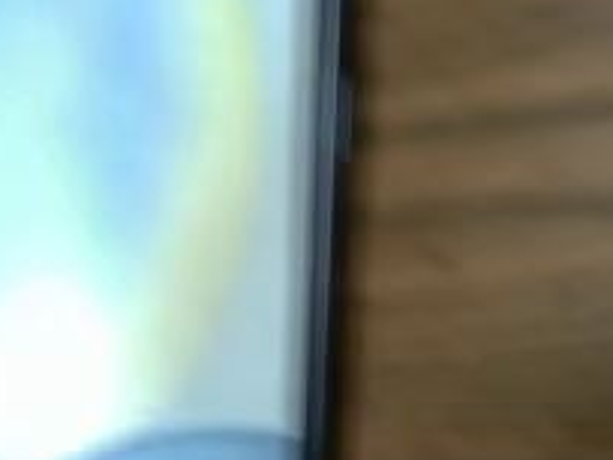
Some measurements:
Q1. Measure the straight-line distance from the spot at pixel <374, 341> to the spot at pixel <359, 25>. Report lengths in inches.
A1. Looks like 1.4 inches.

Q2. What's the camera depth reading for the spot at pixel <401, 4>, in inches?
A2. That's 4.5 inches.

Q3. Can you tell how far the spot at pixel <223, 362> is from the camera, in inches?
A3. Depth: 4.7 inches.

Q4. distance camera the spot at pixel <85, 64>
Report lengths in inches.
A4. Close to 5.0 inches.

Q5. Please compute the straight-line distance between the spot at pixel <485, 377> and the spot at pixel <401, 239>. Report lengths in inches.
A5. Around 0.7 inches.

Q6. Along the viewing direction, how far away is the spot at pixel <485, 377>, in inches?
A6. Its depth is about 4.3 inches.

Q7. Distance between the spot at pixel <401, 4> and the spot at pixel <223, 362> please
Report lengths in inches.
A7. My estimate is 1.8 inches.

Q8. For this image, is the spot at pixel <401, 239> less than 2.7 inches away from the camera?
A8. No.

